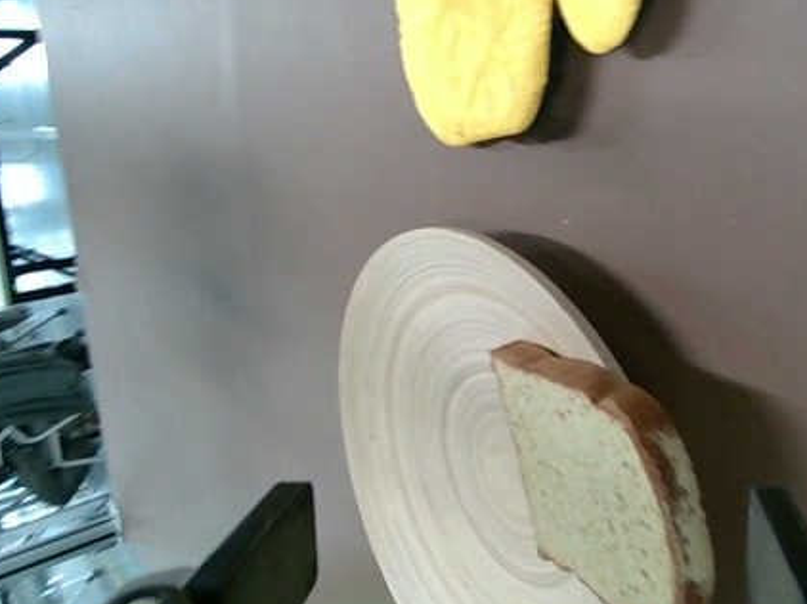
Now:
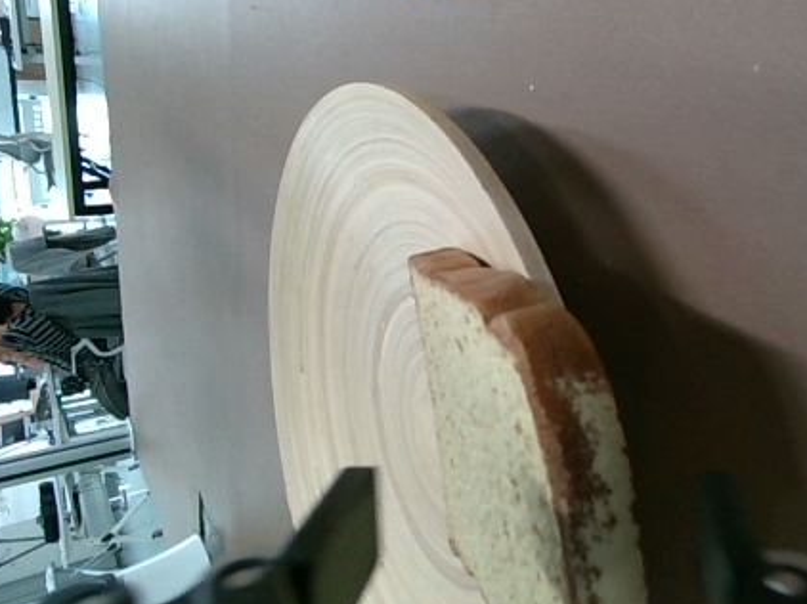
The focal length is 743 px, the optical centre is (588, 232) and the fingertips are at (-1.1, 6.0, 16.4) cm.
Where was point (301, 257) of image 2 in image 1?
[369, 349]
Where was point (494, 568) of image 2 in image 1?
[597, 558]
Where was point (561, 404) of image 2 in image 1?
[654, 447]
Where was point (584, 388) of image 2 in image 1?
[665, 436]
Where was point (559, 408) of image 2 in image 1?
[654, 449]
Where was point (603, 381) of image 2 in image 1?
[673, 429]
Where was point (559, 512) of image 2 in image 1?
[662, 509]
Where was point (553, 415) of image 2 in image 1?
[652, 454]
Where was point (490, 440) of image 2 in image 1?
[595, 474]
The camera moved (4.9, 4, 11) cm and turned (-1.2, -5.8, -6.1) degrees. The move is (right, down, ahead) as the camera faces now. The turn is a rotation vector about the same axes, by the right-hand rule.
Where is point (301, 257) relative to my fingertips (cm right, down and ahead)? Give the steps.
Match in image 1: (369, 349)
Lens distortion: small
With the camera's turn undone = (369, 349) rotated by (1.2, 5.8, 6.1) degrees = (439, 311)
Shift in x = 439 - 301 = 138 px
Pixels from centre = 439 - 588 = -149 px
Depth = (focal length * move right - pixels from centre * move ahead) / shift = (743 * 4.9 - (-149) * 11) / 138 = (3640.7 - (-1639)) / 138 = 5279.7 / 138 = 38.3 cm
Right of the camera = (x - centre x) * depth / focal length = (301 - 588) * 38.3 / 743 = -14.8 cm
Down from the camera = (y - centre y) * depth / focal length = (257 - 232) * 38.3 / 743 = 1.3 cm
Offset = (right, down, depth) - fingertips = (-14.8, 1.3, 38.3) - (-1.1, 6.0, 16.4) = (-13.7, -4.7, 21.9) cm
Between the fingers? no
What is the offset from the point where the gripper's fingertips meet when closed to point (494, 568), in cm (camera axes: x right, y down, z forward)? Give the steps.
Match in image 1: (597, 558)
Lens distortion: small
With the camera's turn undone = (597, 558) rotated by (1.2, 5.8, 6.1) degrees = (638, 544)
Shift in x = 638 - 494 = 144 px
Pixels from centre = 638 - 588 = 50 px
Depth = (focal length * move right - pixels from centre * move ahead) / shift = (743 * 4.9 - 50 * 11) / 144 = (3640.7 - 550) / 144 = 3090.7 / 144 = 21.5 cm
Right of the camera = (x - centre x) * depth / focal length = (494 - 588) * 21.5 / 743 = -2.7 cm
Down from the camera = (y - centre y) * depth / focal length = (568 - 232) * 21.5 / 743 = 9.7 cm
Offset = (right, down, depth) - fingertips = (-2.7, 9.7, 21.5) - (-1.1, 6.0, 16.4) = (-1.6, 3.7, 5.1) cm
Between the fingers? no
